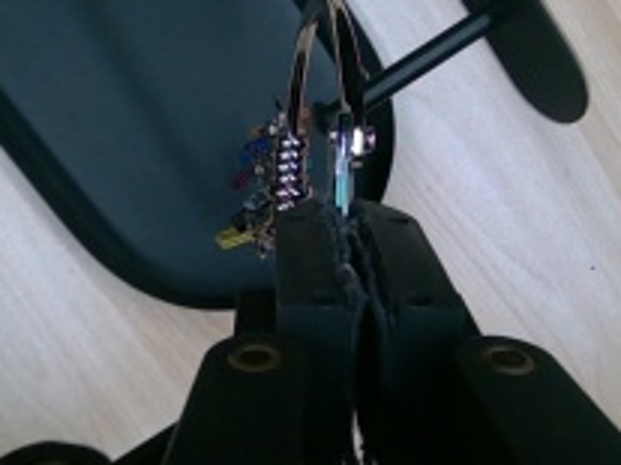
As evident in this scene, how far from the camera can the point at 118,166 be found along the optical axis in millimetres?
303

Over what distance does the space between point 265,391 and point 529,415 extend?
0.026 m

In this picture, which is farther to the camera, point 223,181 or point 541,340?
point 541,340

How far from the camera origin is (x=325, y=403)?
0.080m

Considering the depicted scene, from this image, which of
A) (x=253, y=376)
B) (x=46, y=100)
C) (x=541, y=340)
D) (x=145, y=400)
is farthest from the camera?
(x=541, y=340)

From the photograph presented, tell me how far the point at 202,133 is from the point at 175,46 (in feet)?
0.138

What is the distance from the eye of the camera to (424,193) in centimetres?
32.6

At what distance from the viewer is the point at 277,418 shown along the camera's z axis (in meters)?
0.063

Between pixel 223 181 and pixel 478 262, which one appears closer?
pixel 223 181

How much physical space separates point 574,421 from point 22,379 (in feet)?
0.984

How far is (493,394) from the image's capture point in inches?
2.64

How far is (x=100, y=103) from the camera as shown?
300 millimetres

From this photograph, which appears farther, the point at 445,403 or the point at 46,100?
the point at 46,100

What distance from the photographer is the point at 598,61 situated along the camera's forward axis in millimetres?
332

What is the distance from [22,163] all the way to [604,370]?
312 mm

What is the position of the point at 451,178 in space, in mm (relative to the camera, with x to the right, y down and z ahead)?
(70, -27, 328)

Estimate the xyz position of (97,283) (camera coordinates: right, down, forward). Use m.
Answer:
(-0.102, 0.025, 0.310)

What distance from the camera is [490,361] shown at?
2.87 inches

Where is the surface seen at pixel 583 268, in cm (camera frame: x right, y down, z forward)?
(14.1, 1.9, 34.2)

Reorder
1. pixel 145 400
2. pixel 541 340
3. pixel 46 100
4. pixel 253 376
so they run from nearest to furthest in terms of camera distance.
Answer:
pixel 253 376 → pixel 46 100 → pixel 145 400 → pixel 541 340

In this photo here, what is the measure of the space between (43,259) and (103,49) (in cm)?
10.3

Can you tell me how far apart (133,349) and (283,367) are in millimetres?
261

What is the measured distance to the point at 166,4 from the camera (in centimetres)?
29.9
